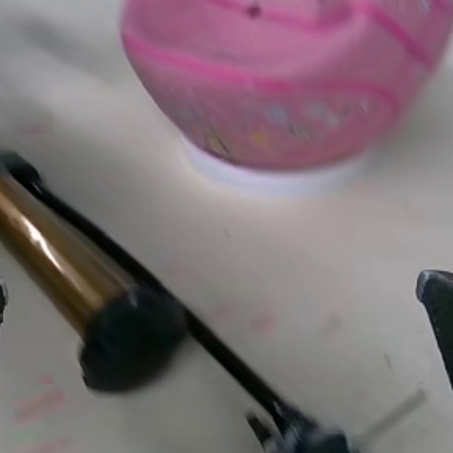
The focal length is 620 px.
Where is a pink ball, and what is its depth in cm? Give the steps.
Pixel: (287, 16)
Edge pixels: (121, 26), (452, 26)
Apparent span = 452 - 121 = 331 px
True span ≈ 16.1 cm
Depth = focal length · true span / apparent span = 620 · 16.1 / 331 = 30.2 cm
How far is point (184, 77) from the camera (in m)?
0.304
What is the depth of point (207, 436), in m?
0.223
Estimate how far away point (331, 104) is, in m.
0.278
